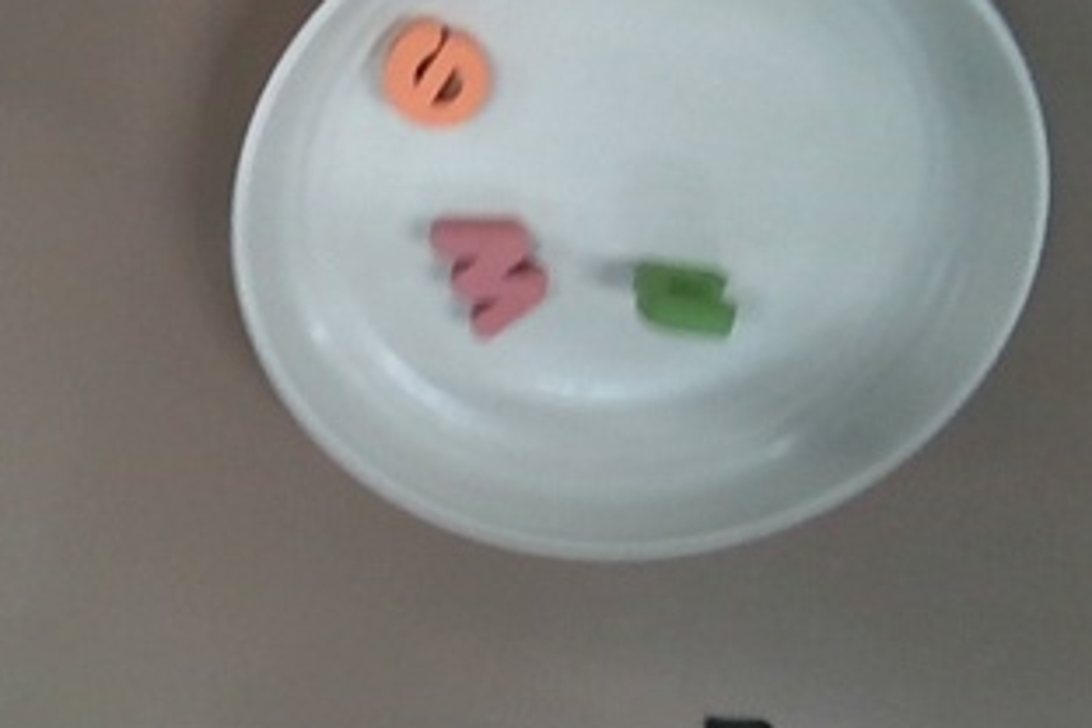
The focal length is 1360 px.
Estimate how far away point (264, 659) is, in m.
0.447
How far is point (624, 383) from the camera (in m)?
0.380
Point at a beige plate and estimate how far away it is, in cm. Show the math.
Position in the image: (834, 71)
Opposite edges: (232, 206), (1048, 206)
Size in the image = 1048 - 232 = 816 px
True size ~ 19.6 cm
Depth = focal length * true size / size in the image = 1360 * 19.6 / 816 = 32.7 cm
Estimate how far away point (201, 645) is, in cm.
44.6
